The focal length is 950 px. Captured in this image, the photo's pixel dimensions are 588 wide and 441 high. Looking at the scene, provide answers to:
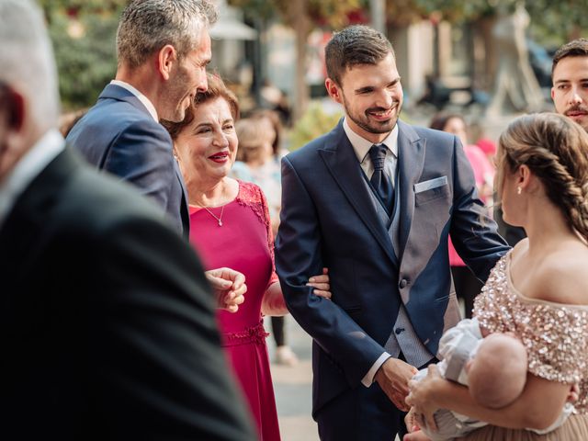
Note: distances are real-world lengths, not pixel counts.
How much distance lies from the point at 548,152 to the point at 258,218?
1714mm

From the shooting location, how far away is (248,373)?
3984 mm

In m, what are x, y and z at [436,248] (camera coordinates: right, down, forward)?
(0.55, 0.11, 3.68)

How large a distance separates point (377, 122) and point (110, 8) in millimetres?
23149

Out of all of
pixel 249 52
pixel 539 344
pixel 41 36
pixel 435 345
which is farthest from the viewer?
pixel 249 52

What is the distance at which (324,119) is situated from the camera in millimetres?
11086

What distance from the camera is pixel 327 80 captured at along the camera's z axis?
3.95m

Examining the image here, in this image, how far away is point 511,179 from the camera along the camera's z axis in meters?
2.76

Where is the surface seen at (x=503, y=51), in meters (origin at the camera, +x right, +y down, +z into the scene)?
(4.48, -3.60, 20.23)

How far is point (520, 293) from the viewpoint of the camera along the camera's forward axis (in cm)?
266

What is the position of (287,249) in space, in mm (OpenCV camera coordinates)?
(-27, 112, 3654)

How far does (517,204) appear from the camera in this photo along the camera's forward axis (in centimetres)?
275

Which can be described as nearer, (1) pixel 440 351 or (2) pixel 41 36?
(2) pixel 41 36

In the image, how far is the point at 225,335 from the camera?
13.1 ft

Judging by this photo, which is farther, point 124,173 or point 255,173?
point 255,173

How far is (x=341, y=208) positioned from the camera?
12.0ft

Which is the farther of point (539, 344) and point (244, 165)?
point (244, 165)

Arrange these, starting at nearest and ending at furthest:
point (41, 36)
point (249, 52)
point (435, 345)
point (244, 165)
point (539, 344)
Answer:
point (41, 36)
point (539, 344)
point (435, 345)
point (244, 165)
point (249, 52)

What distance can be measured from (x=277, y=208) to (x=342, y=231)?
15.1 feet

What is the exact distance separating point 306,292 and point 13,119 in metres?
2.16

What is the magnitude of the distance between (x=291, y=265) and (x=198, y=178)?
0.67 metres

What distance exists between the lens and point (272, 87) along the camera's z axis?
33.8 metres

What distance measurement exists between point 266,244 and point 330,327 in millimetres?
711
